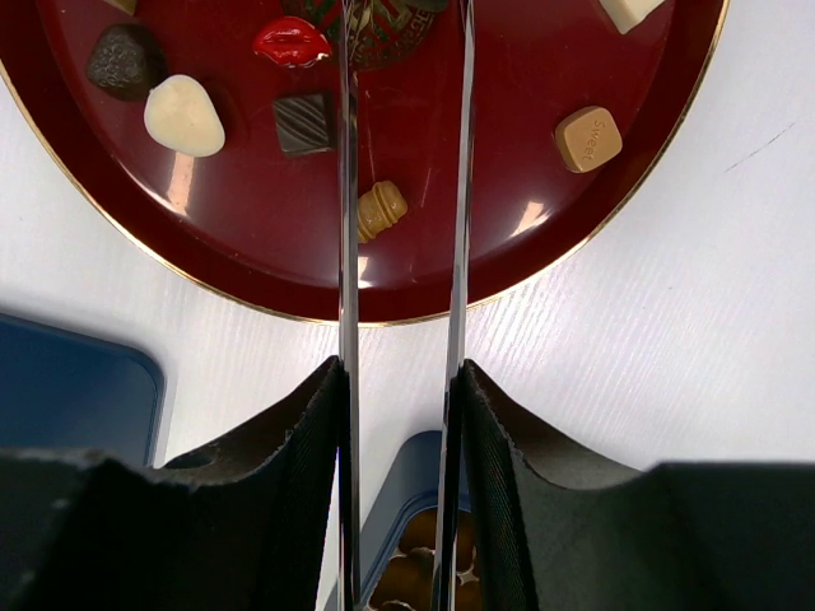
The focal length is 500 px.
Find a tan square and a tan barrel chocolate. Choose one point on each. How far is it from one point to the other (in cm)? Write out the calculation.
Tan square: at (590, 140), depth ~ 22.7 cm
Tan barrel chocolate: at (383, 204), depth ~ 23.0 cm
Difference across the image ~ 9.9 cm
Depth difference = 23.0 - 22.7 = 0.3 cm
Straight-line distance = sqrt(difference across the image**2 + depth difference**2) = sqrt(9.9**2 + 0.3**2) = 9.9 cm
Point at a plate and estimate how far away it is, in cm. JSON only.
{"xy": [242, 219], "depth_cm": 24.6}
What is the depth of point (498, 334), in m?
0.274
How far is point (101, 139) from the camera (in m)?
0.231
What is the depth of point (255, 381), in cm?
28.0
